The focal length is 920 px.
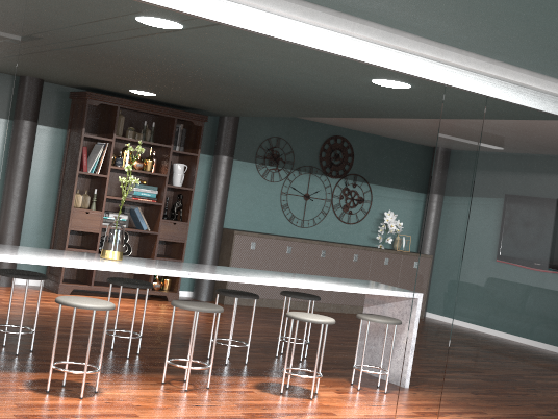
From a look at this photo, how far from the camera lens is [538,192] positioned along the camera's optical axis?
15.8ft

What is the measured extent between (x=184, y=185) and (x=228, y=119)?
909 mm

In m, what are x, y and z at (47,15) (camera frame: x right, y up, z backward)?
(-1.28, 1.07, -5.18)

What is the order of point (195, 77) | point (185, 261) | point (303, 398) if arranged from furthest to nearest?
point (185, 261), point (195, 77), point (303, 398)

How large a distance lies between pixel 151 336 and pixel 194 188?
2665 mm

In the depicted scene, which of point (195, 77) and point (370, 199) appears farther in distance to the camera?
point (370, 199)

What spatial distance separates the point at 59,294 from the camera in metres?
9.04

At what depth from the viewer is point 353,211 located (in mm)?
11517

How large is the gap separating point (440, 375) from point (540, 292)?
30.8 inches

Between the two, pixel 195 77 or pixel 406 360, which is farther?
pixel 195 77

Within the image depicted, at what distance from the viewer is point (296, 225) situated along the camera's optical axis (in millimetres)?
11051

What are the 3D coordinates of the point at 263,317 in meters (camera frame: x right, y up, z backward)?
(-0.15, -1.12, -9.57)

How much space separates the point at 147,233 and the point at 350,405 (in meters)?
4.49

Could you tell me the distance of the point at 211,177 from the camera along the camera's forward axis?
10240mm

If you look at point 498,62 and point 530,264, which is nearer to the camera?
point 498,62

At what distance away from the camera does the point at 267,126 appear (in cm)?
1074

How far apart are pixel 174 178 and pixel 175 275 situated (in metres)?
4.27

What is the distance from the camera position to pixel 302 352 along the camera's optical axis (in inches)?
282

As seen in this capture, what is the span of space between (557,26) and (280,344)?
487cm

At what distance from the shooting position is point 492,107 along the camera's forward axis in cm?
459

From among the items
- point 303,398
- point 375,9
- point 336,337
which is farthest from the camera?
point 336,337

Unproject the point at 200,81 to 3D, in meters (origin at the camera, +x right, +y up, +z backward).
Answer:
(-0.61, 0.99, -7.21)

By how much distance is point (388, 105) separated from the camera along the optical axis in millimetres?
6849
